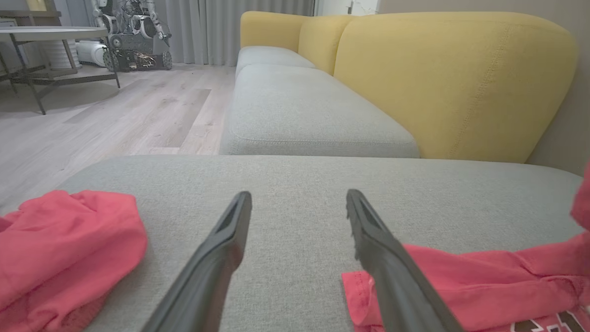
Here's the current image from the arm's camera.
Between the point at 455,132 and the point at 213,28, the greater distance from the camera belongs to the point at 213,28.
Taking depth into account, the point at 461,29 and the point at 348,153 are 18.1 in apart.
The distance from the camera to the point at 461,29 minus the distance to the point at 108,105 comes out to -40.8 in.
